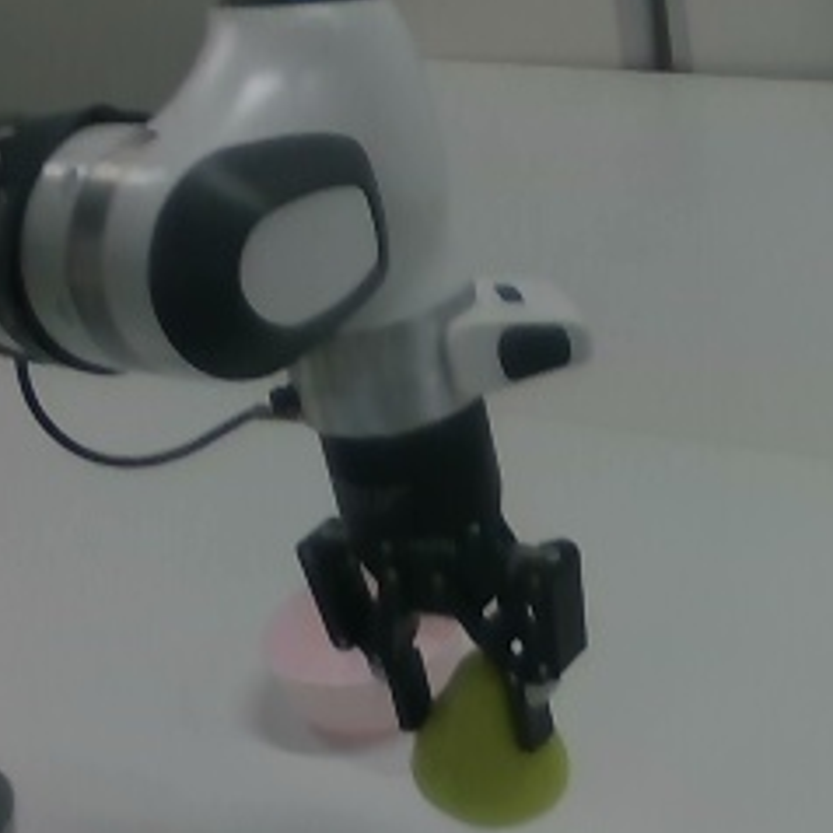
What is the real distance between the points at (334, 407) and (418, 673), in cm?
17.7
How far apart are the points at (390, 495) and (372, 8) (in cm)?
20.5
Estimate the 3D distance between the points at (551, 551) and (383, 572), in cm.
8.2
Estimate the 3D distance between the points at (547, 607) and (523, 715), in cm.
6.8
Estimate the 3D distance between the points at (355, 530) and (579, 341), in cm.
12.9
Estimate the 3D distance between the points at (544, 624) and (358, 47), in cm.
26.4
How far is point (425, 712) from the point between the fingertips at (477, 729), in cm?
3.2
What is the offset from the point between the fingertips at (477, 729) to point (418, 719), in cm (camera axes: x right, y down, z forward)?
-2.9, -0.4, 1.1
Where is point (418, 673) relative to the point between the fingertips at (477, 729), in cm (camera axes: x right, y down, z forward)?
-2.9, -2.6, 0.8
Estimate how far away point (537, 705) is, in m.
0.974
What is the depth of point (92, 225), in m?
0.789
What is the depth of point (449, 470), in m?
0.914
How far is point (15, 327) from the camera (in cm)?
83.9
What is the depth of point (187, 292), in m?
0.777
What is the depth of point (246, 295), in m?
0.785
